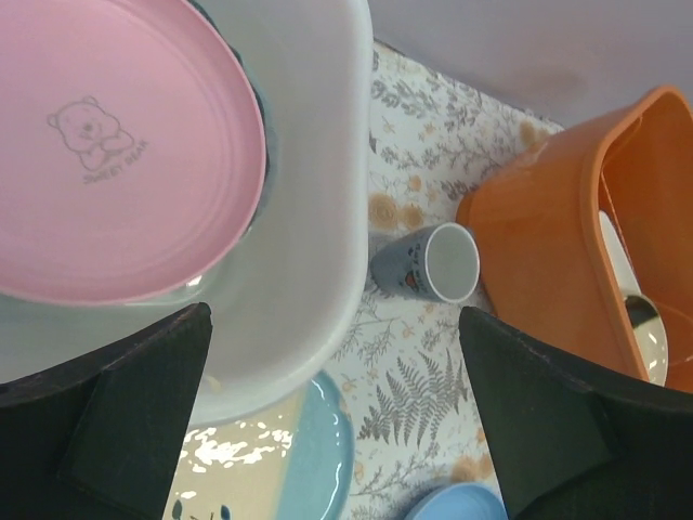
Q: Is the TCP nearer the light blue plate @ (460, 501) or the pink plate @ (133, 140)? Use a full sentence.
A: From the fingertips, the nearer of the light blue plate @ (460, 501) and the pink plate @ (133, 140) is the pink plate.
